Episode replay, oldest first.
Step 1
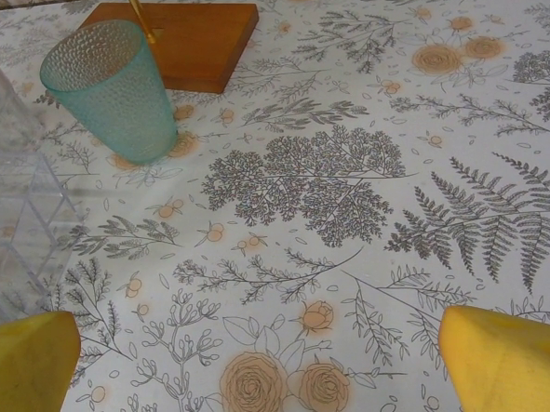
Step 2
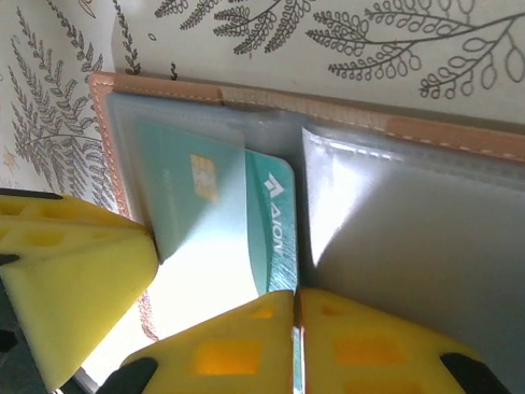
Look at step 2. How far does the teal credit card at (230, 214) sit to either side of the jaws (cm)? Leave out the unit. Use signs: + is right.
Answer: -1.6
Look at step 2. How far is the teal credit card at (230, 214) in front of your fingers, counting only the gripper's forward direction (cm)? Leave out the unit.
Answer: 1.7
